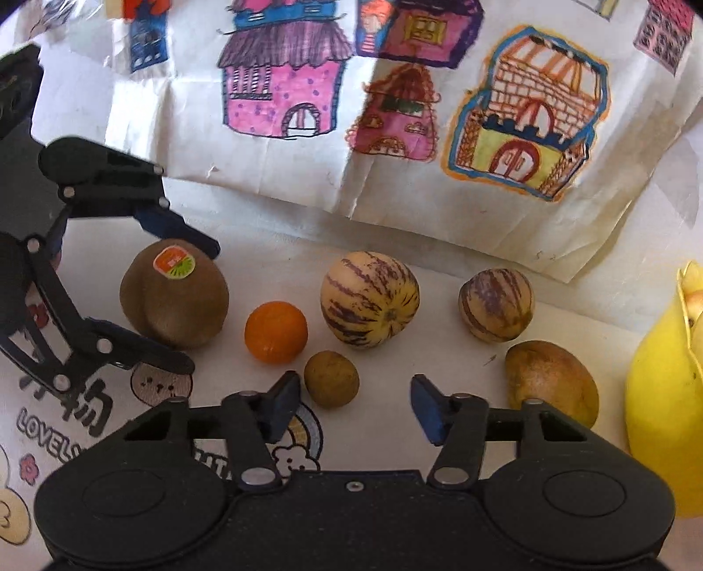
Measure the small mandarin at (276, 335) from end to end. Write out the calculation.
True size: about 3.2 cm
Endpoints: (276, 301), (276, 363)
Apparent size = 363 - 301 = 62 px
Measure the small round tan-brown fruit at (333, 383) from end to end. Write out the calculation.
True size: about 2.9 cm
Endpoints: (318, 352), (344, 404)
Apparent size = sqrt((344 - 318)^2 + (404 - 352)^2) = 58 px
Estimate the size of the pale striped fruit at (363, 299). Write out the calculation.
True size: about 5.1 cm
Endpoints: (328, 325), (408, 268)
Apparent size = sqrt((408 - 328)^2 + (325 - 268)^2) = 98 px
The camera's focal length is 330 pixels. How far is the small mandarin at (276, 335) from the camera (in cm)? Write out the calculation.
Distance from the camera = focal length * true size / apparent size = 330 * 3.2 / 62 = 17.0 cm
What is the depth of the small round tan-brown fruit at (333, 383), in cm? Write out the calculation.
Distance from the camera = focal length * true size / apparent size = 330 * 2.9 / 58 = 16.5 cm
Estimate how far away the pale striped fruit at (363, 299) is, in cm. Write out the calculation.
Distance from the camera = focal length * true size / apparent size = 330 * 5.1 / 98 = 17.2 cm
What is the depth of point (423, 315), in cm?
21.1
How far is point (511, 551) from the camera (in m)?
0.034
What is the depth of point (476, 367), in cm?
19.4
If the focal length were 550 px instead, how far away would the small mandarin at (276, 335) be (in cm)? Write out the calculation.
Distance from the camera = focal length * true size / apparent size = 550 * 3.2 / 62 = 28.4 cm
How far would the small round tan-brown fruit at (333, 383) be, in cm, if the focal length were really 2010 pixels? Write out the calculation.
Distance from the camera = focal length * true size / apparent size = 2010 * 2.9 / 58 = 100.5 cm
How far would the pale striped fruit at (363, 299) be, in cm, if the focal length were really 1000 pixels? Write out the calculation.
Distance from the camera = focal length * true size / apparent size = 1000 * 5.1 / 98 = 52.0 cm
